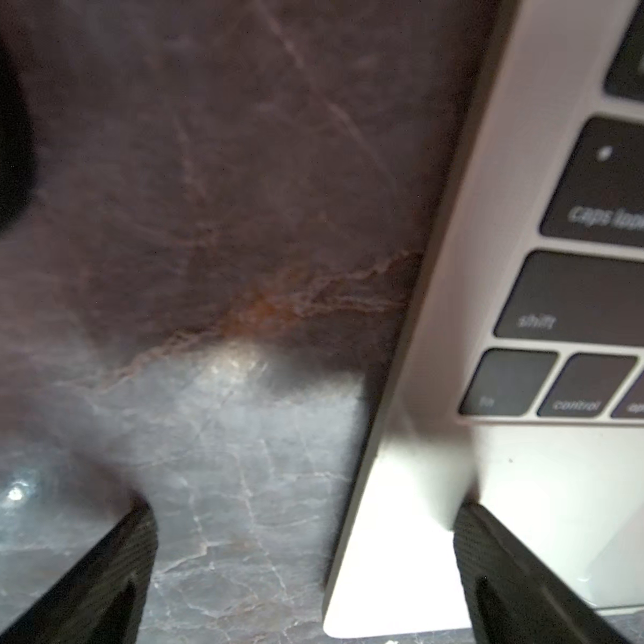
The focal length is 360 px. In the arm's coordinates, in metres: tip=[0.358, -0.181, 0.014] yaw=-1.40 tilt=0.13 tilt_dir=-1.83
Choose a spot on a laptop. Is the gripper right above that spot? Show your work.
Laptop: pixel (604, 394)
Where the gripper would land: (304, 504)
Gap right in the image ≈ 0.065 m
Gap up in the image ≈ 0.038 m
Image right, in the arm's axes = (cos(yaw), sin(yaw)) = (cos(-1.40), sin(-1.40)) = (0.170, -0.985)
Image up, in the arm's axes = (-sin(yaw), cos(yaw)) = (0.985, 0.170)
Move = gap right · image right + gap up · image up = 0.065 · (0.170, -0.985) + 0.038 · (0.985, 0.170) = (0.048, -0.058) m
Goal = tip + move = (0.358, -0.181) + (0.048, -0.058) = (0.406, -0.239) m
Distance to move = √(0.048² + (-0.058)²) = 0.075 m
Lined up (within 0.02 m)? 0.075 ≥ 0.02, so no
